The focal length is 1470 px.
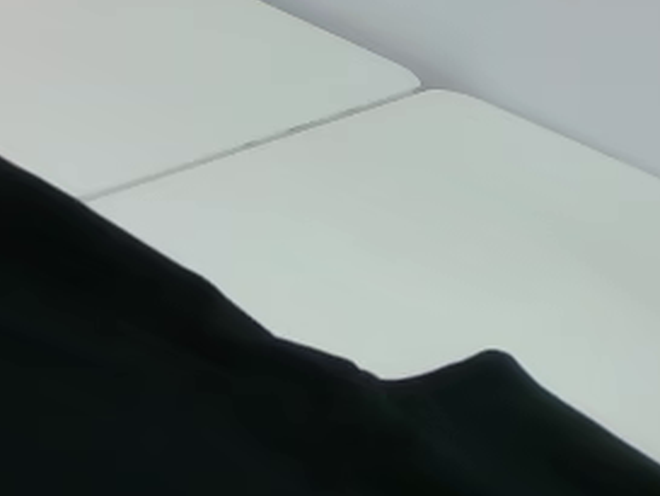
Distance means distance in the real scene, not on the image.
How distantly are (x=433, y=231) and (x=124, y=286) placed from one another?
211 mm

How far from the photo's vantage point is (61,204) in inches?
20.51

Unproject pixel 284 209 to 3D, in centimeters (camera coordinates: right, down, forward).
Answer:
(-2.0, -1.7, 64.0)

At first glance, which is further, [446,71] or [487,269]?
[446,71]

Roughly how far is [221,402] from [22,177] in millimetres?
127

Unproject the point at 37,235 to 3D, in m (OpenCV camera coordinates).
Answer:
(-0.102, -0.004, 0.511)

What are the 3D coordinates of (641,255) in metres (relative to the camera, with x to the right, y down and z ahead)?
(0.151, 0.004, 0.725)

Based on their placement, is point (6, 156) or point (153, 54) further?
point (153, 54)

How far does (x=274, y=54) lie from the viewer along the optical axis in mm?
838

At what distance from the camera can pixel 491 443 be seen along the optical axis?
1.594ft

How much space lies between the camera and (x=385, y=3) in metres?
0.900

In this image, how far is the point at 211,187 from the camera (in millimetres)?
638

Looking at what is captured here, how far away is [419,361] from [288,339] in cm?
6.9

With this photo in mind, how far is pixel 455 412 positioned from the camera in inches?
19.56

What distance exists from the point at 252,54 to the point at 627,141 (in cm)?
22.0

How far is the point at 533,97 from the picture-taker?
87.3 cm

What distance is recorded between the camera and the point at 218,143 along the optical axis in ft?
2.257

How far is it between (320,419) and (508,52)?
17.81 inches

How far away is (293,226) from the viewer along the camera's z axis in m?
0.628

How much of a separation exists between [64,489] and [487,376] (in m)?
0.181
